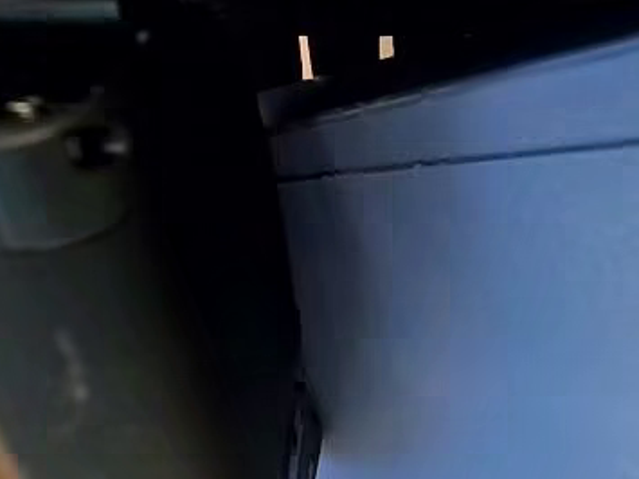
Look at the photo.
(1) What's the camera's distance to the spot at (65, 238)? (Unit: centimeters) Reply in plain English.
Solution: 5.1 centimetres, roughly.
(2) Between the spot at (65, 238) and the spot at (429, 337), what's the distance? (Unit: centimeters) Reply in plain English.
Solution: roughly 4.2 centimetres
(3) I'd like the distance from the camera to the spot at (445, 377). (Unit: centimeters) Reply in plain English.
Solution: The spot at (445, 377) sits about 7.1 centimetres away.
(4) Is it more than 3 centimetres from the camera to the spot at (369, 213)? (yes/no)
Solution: yes
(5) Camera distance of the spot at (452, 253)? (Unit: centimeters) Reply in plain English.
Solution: Somewhere near 6.2 centimetres.
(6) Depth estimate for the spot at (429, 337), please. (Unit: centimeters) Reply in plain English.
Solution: The spot at (429, 337) sits about 6.9 centimetres away.
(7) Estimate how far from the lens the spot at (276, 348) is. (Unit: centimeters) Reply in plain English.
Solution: Somewhere near 7.5 centimetres.
